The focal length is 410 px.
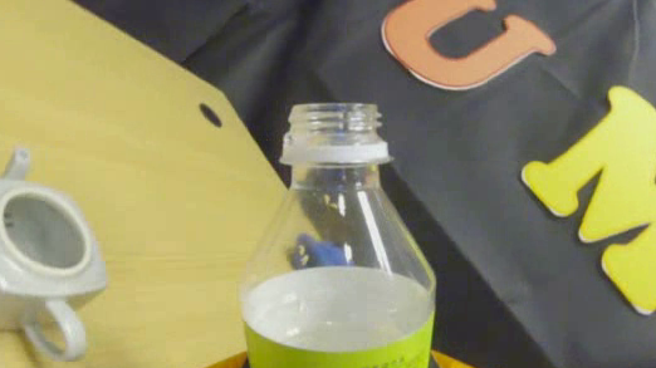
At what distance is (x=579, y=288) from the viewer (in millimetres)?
533

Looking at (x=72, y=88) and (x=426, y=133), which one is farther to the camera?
(x=426, y=133)

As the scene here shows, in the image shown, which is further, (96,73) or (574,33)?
(574,33)

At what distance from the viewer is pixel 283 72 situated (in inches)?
37.19

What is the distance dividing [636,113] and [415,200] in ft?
1.57

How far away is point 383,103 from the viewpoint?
2.633ft

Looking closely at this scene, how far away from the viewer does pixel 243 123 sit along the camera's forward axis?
0.93 metres

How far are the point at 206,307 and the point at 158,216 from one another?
0.11m

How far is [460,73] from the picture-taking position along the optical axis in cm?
76.9

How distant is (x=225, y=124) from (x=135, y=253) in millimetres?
553

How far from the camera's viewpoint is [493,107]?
2.343 ft

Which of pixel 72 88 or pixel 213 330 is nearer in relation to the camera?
pixel 213 330

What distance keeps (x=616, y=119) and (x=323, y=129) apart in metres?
0.73

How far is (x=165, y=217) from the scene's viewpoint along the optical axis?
37.0 cm

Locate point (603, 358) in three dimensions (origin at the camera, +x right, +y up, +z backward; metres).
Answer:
(0.430, -0.316, -0.469)

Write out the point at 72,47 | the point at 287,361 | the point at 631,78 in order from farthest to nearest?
the point at 631,78 → the point at 72,47 → the point at 287,361

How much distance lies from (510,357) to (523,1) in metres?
0.86

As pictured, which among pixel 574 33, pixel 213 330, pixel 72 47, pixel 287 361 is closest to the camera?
pixel 287 361

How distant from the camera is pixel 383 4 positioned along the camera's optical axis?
0.91 m

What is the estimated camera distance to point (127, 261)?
0.28m

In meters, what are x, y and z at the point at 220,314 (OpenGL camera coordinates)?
(-0.092, -0.125, -0.318)

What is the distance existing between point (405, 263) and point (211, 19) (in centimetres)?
110.2

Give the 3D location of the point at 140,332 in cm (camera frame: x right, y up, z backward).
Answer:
(-12.5, -11.0, -23.0)
